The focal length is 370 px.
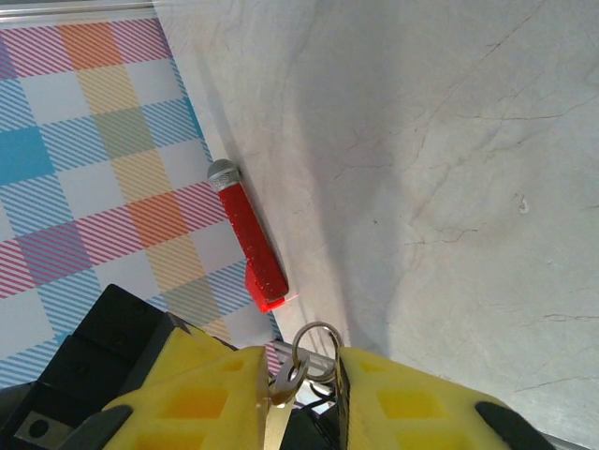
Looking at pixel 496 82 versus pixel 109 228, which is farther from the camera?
pixel 109 228

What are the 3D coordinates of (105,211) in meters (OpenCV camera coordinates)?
(-0.338, -0.027, 0.652)

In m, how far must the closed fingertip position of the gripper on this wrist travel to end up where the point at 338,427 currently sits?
0.383

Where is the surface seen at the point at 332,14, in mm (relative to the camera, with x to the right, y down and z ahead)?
(30, -171, 295)

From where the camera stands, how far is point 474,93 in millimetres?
219

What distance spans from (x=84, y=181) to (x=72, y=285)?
182 mm

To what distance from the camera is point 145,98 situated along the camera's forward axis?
71.2cm

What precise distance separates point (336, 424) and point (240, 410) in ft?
1.356

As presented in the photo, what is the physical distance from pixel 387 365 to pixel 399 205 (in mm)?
240

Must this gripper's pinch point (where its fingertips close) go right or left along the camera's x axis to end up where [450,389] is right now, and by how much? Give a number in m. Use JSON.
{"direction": "right", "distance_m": 0.027}

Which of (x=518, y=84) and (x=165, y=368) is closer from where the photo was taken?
(x=165, y=368)

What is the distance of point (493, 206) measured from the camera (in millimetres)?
233

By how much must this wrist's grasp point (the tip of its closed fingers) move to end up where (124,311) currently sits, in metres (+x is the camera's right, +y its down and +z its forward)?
(-0.076, 0.002, 0.066)

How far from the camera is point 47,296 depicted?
595 mm

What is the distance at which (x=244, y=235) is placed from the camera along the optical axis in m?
0.557

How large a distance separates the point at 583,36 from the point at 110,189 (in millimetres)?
678

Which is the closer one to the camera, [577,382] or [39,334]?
[577,382]

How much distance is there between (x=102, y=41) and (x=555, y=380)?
32.96 inches

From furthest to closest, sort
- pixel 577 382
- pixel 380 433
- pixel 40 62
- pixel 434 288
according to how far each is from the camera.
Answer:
pixel 40 62
pixel 434 288
pixel 577 382
pixel 380 433

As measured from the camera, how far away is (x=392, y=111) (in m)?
0.277

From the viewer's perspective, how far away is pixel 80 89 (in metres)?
0.666

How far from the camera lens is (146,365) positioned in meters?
0.124

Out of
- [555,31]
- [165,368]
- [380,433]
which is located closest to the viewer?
[380,433]

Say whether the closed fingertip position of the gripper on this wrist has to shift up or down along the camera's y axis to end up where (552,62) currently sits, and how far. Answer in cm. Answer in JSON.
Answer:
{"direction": "up", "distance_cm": 11.6}

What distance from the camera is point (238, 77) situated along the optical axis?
475mm

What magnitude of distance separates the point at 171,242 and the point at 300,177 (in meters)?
0.368

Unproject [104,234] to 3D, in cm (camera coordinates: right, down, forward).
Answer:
(-33.6, 1.5, 64.5)
